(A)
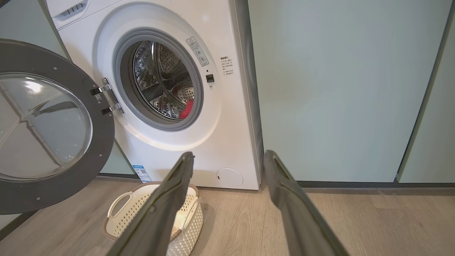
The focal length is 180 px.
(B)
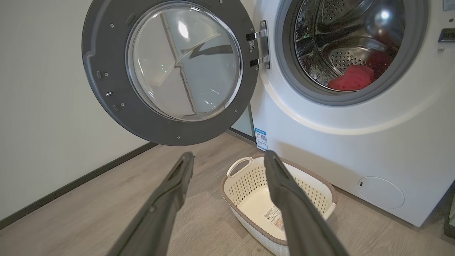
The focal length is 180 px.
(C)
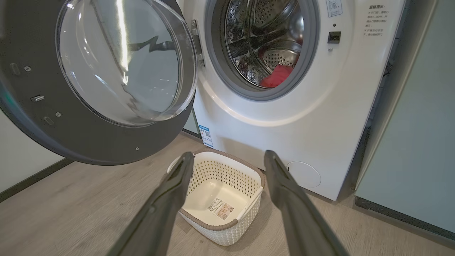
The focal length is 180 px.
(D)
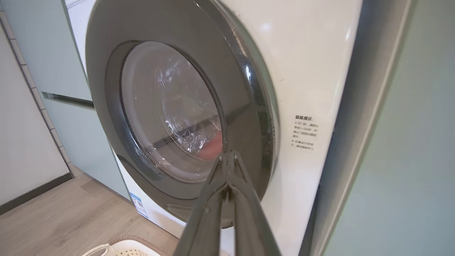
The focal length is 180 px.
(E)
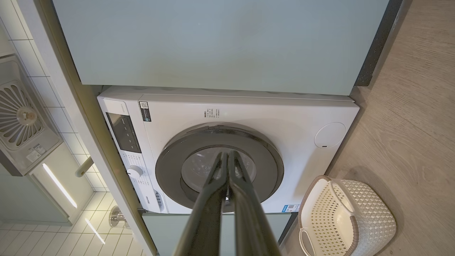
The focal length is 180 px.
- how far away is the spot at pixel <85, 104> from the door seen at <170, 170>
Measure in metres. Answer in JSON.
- {"value_m": 0.355}
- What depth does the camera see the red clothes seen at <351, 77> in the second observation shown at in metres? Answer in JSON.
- {"value_m": 0.578}
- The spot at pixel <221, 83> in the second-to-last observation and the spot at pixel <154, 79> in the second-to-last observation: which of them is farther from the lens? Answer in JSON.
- {"value": "spot at pixel <154, 79> in the second-to-last observation"}
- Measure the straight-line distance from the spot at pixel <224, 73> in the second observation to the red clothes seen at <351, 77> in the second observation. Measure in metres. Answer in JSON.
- {"value_m": 0.437}
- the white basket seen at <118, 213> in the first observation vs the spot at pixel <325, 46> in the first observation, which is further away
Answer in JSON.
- {"value": "white basket seen at <118, 213> in the first observation"}
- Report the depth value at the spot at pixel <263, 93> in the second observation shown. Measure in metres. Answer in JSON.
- {"value_m": 0.652}
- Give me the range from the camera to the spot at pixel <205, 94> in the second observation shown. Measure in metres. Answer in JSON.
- {"value_m": 0.520}
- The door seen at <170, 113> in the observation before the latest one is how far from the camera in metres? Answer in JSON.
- {"value_m": 0.393}
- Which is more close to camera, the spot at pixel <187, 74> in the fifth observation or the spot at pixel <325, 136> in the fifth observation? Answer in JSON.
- {"value": "spot at pixel <187, 74> in the fifth observation"}
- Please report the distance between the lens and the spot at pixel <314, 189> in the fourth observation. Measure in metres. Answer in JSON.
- {"value_m": 0.260}
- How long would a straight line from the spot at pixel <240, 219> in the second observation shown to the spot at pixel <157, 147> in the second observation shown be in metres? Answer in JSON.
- {"value_m": 0.825}
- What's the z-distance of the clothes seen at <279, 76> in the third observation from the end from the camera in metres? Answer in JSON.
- {"value_m": 0.647}
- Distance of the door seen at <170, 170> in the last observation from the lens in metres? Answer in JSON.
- {"value_m": 0.663}
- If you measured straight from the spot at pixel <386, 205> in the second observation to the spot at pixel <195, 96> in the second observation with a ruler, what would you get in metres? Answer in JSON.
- {"value_m": 0.632}
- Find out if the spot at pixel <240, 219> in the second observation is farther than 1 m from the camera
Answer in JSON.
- {"value": false}
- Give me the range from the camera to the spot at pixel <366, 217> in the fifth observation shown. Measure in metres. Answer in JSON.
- {"value_m": 0.409}
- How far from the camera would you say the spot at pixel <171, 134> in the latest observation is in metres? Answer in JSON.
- {"value_m": 0.569}
